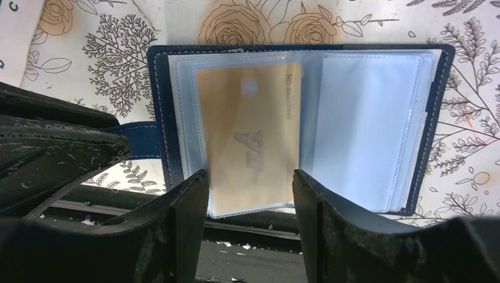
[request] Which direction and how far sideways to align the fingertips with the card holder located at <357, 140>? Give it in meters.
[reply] Roughly 0.060m to the right.
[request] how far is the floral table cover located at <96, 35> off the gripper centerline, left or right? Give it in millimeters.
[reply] About 89mm to the left, I think.
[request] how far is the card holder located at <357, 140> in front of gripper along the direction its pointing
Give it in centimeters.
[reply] Looks like 1.3cm.
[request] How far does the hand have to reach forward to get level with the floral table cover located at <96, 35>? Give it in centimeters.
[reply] Still 6.0cm.
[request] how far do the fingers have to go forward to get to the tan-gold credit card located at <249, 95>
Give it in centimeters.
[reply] 2.1cm.
